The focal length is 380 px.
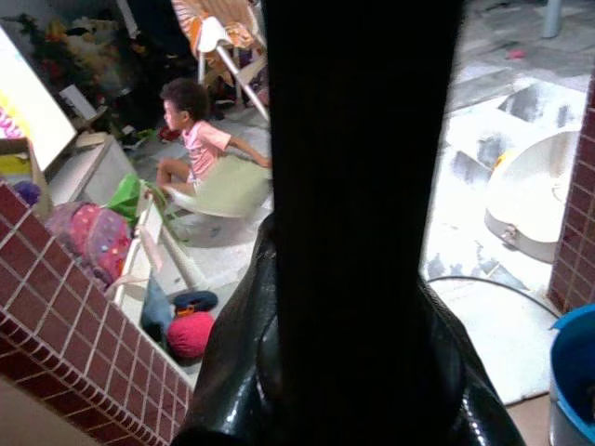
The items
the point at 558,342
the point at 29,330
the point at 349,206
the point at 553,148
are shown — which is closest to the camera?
the point at 349,206

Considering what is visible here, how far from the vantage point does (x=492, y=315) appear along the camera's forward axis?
2.925 feet

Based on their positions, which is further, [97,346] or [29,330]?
[97,346]

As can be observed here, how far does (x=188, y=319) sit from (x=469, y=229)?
0.85 meters

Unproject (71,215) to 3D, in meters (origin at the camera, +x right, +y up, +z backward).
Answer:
(-0.491, 0.014, -0.806)

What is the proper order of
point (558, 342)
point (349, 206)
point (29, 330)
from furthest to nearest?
1. point (558, 342)
2. point (29, 330)
3. point (349, 206)

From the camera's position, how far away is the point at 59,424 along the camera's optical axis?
0.56 m

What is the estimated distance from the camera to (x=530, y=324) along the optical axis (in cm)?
84.9

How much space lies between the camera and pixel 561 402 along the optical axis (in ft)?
1.72

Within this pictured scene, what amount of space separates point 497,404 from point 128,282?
2.791 feet

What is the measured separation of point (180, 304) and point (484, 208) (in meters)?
0.97

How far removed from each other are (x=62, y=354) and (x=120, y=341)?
14.6 centimetres

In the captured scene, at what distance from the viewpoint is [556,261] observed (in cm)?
80.2

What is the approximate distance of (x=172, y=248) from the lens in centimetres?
111.3

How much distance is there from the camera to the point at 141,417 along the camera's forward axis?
631 millimetres

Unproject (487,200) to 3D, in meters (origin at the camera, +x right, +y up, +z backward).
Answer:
(0.541, 0.061, -1.067)

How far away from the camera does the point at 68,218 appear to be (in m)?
0.79

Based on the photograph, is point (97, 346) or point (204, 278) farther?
point (204, 278)

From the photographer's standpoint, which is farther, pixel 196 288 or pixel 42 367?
pixel 196 288

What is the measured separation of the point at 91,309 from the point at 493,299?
875mm

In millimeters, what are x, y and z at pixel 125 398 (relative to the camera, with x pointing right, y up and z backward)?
(-283, -290, -612)

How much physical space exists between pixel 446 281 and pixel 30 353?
89.8cm

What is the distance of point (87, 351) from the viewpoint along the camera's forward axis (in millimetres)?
561
